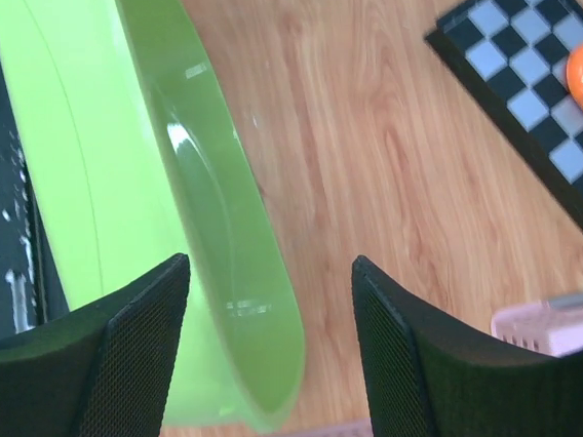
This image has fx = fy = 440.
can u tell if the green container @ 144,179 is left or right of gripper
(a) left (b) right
(a) left
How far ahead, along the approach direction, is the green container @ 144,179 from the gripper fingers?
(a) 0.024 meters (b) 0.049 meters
(b) 0.049 meters
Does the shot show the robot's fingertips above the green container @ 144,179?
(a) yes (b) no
(b) no
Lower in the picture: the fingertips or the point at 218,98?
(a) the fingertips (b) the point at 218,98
(a) the fingertips
